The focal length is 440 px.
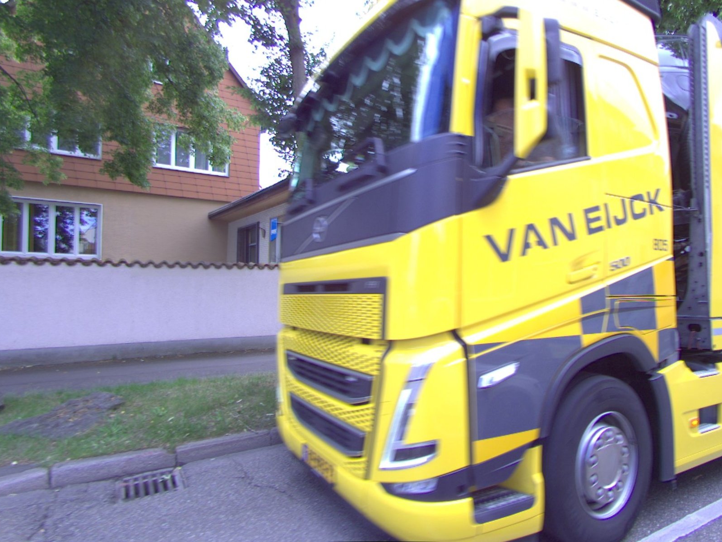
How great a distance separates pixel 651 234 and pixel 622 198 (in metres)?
0.38

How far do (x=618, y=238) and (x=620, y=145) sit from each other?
1.89ft

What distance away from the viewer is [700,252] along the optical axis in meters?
3.33

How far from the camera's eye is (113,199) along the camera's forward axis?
648 inches

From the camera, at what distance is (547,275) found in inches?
95.6

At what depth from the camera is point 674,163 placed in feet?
10.2

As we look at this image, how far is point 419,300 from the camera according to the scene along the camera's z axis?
281cm

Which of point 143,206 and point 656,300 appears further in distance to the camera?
point 143,206

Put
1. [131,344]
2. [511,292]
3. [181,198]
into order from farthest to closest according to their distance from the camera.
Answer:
1. [181,198]
2. [131,344]
3. [511,292]

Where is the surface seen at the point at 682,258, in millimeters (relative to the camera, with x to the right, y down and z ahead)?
(2353, -90, 3118)

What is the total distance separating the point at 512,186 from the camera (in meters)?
2.38

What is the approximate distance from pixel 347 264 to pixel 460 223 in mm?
1419

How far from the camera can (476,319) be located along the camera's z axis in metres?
2.38

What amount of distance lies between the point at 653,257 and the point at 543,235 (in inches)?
44.0

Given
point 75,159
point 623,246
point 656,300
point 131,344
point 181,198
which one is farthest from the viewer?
point 181,198

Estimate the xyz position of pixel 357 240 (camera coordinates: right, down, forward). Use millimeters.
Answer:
(-24, -233, 3580)

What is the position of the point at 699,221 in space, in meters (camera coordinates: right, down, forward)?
(2.87, -0.41, 3.62)

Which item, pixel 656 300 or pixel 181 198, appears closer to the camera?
pixel 656 300

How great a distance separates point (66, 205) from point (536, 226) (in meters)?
21.4

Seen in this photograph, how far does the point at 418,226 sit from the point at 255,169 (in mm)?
17084

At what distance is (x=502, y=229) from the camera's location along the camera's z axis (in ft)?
7.78

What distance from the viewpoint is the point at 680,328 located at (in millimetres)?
3012

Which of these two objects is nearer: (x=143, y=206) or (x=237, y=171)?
(x=143, y=206)
